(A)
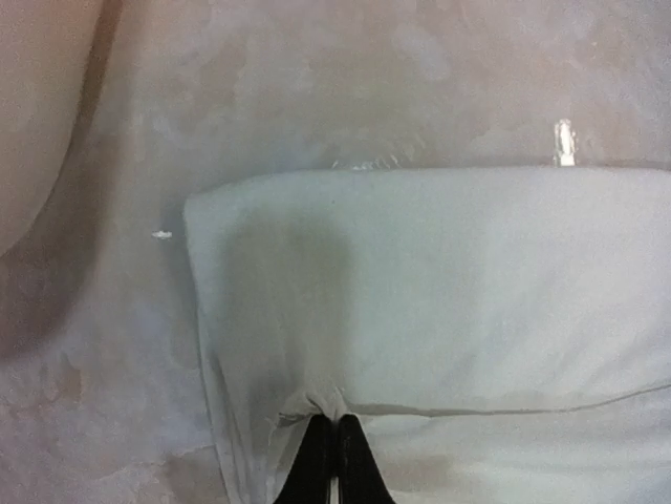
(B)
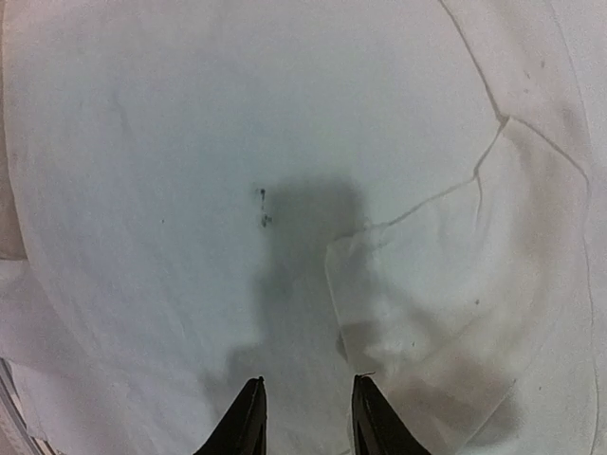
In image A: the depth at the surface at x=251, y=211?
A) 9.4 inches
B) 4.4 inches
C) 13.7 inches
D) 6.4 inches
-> B
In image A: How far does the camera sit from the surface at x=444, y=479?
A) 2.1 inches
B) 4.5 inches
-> B
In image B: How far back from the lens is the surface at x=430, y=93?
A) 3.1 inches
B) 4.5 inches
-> B
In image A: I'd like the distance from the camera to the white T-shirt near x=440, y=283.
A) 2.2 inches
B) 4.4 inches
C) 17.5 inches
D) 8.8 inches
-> B
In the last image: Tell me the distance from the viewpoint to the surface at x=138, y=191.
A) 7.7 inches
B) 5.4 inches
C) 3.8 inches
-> B
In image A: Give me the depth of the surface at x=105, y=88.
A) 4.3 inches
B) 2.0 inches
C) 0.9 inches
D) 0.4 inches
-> A
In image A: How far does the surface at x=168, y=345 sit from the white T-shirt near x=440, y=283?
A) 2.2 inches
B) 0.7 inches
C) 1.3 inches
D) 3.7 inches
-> D
